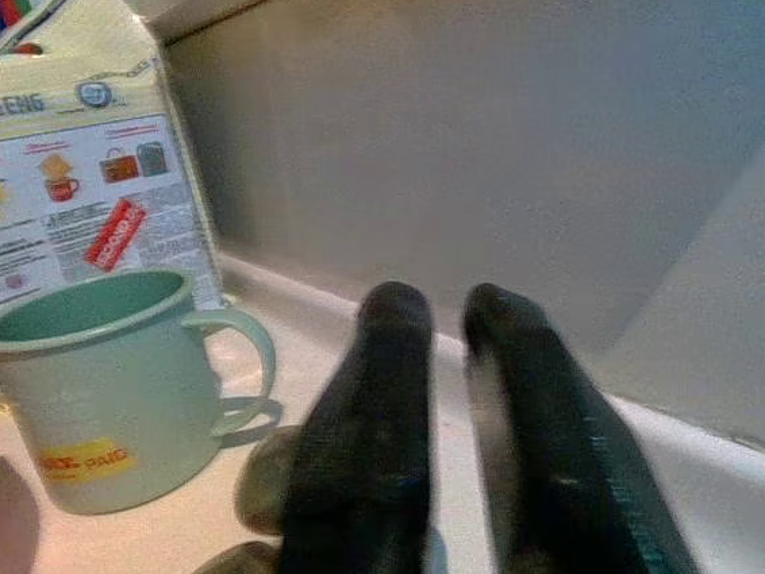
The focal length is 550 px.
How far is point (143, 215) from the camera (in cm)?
33.5
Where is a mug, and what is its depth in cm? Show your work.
Location: (102, 368)
Edge pixels: (21, 433), (254, 318)
Span in pixels = √((254 - 21)² + (433 - 318)²) = 260 px
Physical span ≈ 10.2 cm
Depth = focal length × physical span / span in pixels = 550 × 10.2 / 260 = 21.6 cm
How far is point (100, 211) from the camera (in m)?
0.319
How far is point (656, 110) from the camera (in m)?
0.151
